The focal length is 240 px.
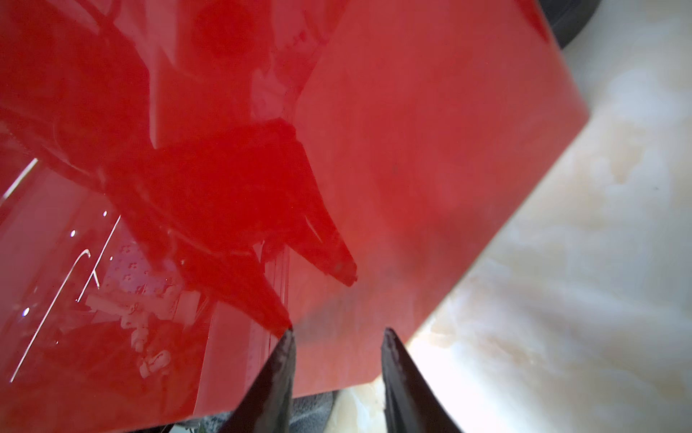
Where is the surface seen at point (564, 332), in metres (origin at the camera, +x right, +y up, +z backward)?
(0.091, -0.047, -0.097)

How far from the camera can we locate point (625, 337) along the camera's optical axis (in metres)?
0.086

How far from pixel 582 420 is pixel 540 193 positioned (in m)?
0.082

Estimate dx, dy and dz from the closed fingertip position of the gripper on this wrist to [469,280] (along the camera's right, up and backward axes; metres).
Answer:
(0.068, 0.015, -0.031)

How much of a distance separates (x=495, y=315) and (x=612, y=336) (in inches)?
1.47

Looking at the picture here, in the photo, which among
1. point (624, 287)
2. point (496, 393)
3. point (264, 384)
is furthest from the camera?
point (496, 393)

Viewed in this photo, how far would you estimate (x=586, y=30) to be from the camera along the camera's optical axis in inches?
4.16

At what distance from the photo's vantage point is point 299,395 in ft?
0.439

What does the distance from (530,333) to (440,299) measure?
0.131ft

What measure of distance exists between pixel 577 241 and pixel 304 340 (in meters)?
0.125

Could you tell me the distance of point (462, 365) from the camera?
12.3 centimetres

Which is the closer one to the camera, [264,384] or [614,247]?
[264,384]

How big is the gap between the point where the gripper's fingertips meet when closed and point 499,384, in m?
0.078

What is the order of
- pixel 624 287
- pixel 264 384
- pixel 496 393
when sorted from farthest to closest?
pixel 496 393 → pixel 624 287 → pixel 264 384

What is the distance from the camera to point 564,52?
0.111 meters

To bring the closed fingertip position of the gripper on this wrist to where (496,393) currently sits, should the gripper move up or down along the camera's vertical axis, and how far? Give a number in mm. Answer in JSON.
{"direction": "down", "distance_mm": 28}

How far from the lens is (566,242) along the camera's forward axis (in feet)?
0.331

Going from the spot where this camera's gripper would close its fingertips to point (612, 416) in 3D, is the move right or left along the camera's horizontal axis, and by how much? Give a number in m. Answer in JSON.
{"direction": "right", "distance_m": 0.096}

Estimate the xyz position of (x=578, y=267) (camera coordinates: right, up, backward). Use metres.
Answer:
(0.097, -0.023, -0.097)

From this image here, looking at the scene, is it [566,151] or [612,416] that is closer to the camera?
[612,416]

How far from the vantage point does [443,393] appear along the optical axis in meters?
0.127

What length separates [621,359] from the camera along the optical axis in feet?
0.281

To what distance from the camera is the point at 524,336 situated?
0.348 ft

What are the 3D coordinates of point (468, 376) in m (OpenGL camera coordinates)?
(0.065, -0.078, -0.120)

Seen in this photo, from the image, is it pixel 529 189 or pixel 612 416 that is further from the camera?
pixel 529 189

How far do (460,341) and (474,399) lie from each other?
0.024 meters

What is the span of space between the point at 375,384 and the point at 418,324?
0.057m
